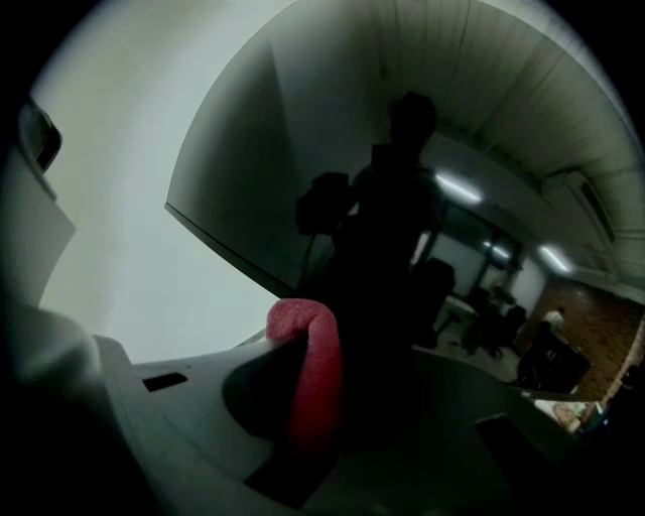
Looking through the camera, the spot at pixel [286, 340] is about 8.6 centimetres away.
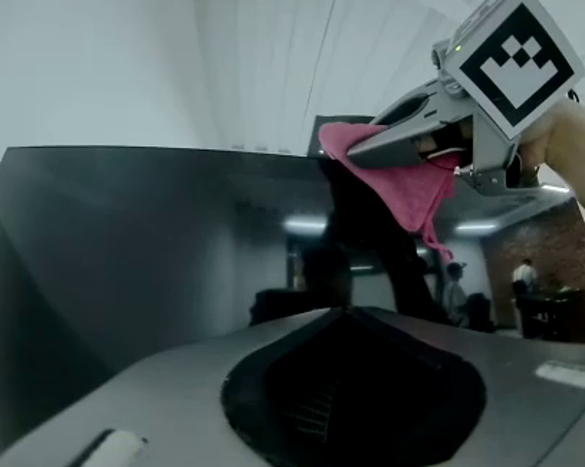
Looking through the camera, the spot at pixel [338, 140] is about 19.6 centimetres away.
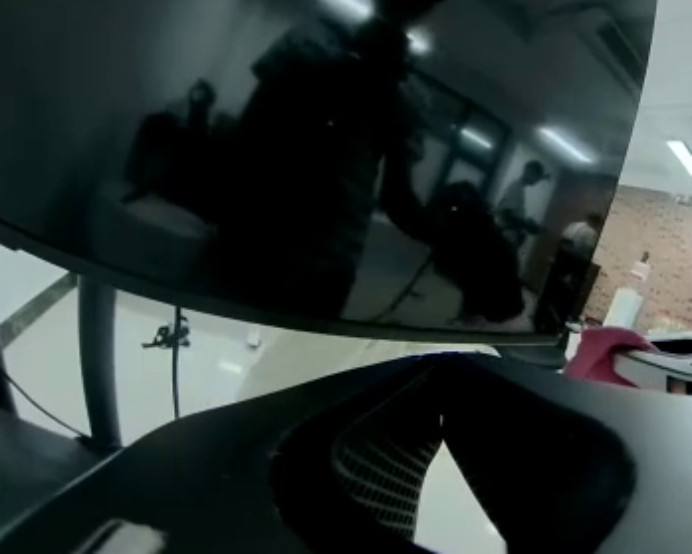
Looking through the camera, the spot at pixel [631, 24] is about 16.0 centimetres away.
